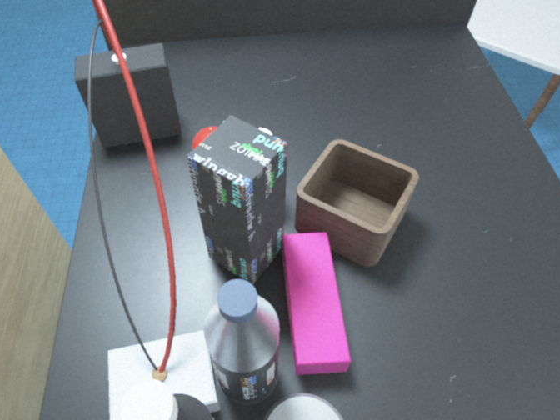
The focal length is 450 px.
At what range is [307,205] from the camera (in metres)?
0.54

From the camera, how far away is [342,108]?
74.2cm

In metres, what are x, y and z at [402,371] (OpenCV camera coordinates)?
(0.131, 0.174, 0.498)

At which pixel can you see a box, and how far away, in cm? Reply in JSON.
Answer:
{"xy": [241, 196], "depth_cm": 41.3}

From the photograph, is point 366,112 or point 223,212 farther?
point 366,112

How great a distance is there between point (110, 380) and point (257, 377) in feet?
0.53

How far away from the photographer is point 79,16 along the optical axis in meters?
2.48

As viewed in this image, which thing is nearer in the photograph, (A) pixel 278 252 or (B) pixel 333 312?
(B) pixel 333 312

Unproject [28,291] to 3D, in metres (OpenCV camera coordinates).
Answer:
(-0.641, 0.208, 1.116)

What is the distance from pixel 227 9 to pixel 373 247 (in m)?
0.53

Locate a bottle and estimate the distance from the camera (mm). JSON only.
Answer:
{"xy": [243, 342], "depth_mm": 352}

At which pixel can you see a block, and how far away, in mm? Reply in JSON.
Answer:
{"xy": [313, 305], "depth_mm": 501}

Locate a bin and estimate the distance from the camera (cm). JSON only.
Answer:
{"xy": [357, 195], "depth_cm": 63.4}

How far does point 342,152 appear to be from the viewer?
60.3 centimetres

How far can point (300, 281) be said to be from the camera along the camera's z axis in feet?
1.70

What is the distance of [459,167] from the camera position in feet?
2.20

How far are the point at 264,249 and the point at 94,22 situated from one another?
7.942 feet

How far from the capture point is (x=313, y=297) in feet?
1.66

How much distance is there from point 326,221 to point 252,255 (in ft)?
0.34

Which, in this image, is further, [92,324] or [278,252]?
[278,252]

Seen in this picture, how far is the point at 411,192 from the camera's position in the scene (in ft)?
1.80
